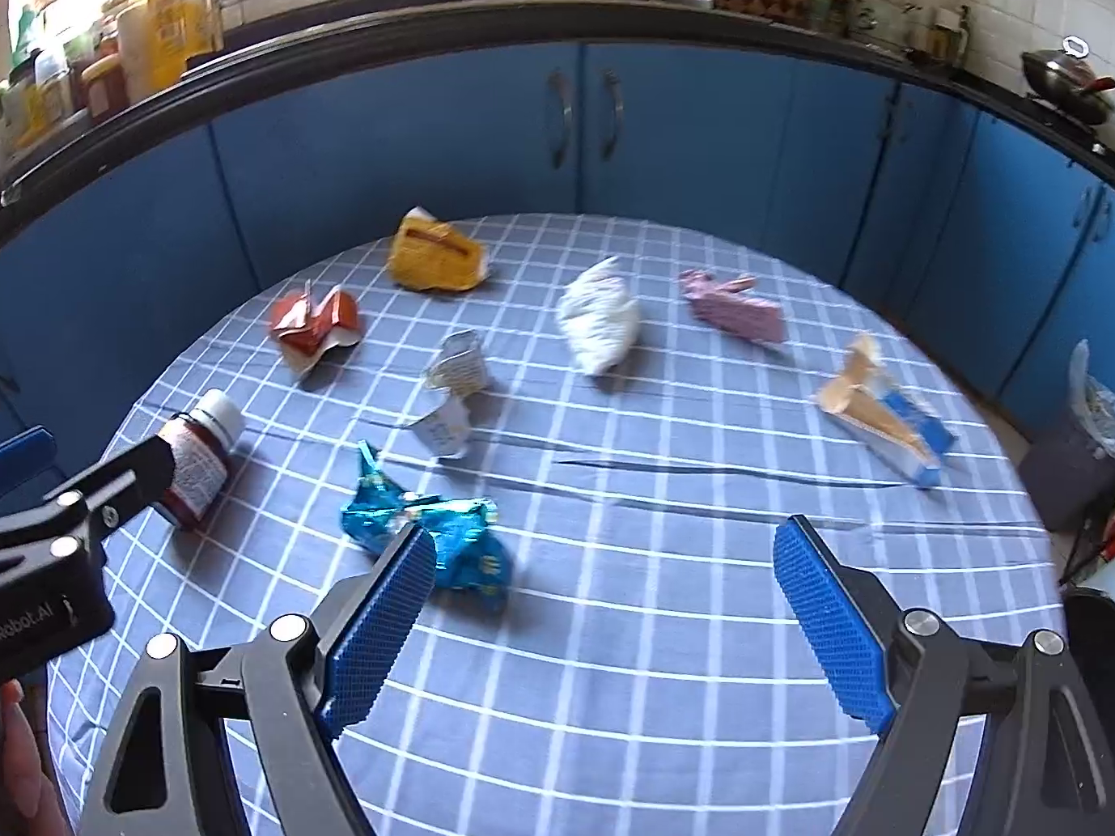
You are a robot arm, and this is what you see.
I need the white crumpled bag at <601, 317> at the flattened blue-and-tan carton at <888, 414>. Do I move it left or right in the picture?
right

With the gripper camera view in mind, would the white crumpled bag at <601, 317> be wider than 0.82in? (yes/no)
yes

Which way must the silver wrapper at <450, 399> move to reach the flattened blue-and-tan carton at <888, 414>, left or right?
right

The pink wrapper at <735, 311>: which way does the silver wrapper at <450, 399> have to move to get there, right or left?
right

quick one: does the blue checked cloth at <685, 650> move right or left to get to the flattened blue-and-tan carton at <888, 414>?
right

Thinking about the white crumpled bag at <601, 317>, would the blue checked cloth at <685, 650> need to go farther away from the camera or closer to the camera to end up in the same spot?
farther

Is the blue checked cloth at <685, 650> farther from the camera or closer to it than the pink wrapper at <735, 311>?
closer

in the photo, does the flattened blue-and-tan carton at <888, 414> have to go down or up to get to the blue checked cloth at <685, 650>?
down

